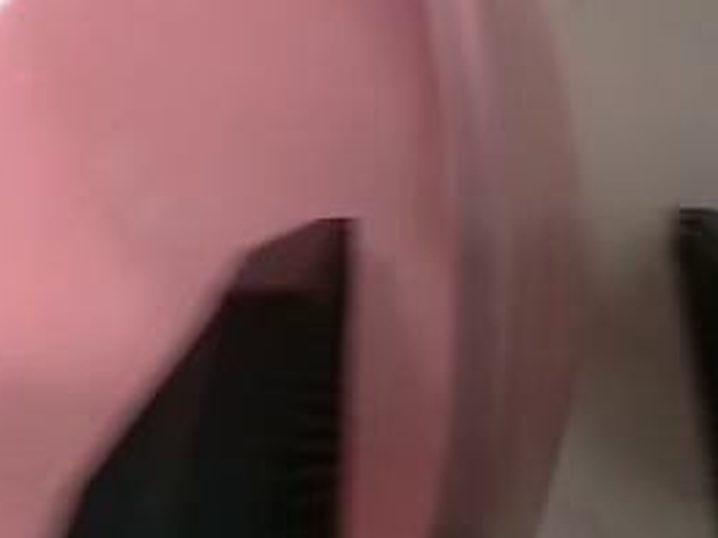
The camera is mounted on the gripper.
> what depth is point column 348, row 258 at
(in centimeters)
approximately 8.3 cm
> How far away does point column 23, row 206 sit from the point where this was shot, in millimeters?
approximately 153 mm
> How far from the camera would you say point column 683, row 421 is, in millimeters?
approximately 89 mm
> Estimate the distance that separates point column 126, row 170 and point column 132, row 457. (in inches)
approximately 3.1 in
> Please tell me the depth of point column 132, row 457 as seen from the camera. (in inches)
approximately 2.9 in
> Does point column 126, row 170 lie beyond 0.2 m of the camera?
no
